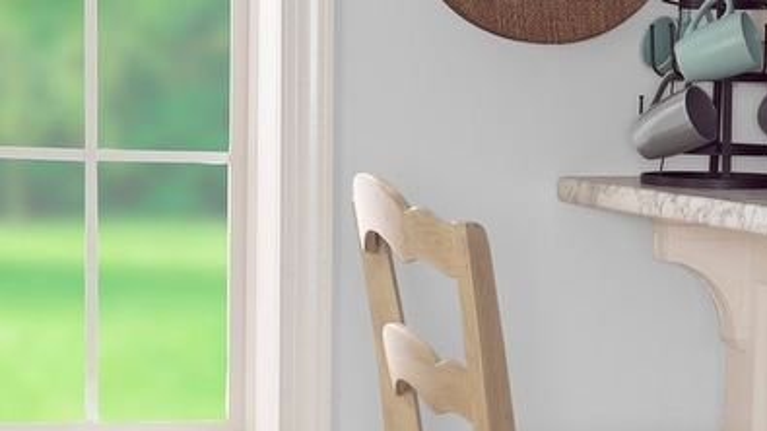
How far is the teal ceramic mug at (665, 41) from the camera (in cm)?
538.5
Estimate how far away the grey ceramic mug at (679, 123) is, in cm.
522.3
